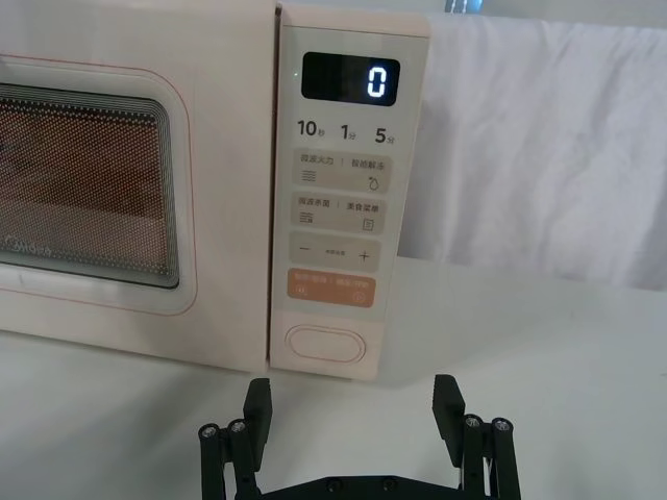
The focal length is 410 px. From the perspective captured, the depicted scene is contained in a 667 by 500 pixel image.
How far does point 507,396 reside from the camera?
323 millimetres

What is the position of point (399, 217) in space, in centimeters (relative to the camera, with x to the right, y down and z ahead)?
(4.1, -2.2, 25.1)

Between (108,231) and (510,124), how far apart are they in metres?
0.499

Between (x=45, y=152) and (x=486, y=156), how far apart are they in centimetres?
50.6

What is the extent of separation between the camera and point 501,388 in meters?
0.331

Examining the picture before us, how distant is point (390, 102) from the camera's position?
225 millimetres

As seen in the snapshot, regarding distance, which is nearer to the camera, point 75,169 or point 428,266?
point 75,169

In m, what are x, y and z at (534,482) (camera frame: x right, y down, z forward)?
(0.126, 0.145, 0.255)

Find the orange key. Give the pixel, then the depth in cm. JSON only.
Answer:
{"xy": [325, 284], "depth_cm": 27.5}

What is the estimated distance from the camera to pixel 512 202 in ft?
1.916

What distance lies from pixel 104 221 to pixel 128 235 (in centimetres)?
1.8

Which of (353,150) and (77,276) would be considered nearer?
(353,150)

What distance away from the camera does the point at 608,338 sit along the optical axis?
0.413 m

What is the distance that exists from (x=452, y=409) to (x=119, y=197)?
23.7 centimetres

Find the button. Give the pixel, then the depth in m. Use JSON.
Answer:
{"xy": [325, 345], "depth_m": 0.295}

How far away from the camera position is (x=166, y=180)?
0.260m

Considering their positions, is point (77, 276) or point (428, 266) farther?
point (428, 266)

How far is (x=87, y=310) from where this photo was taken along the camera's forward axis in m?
0.309

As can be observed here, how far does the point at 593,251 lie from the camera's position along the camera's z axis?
23.26 inches
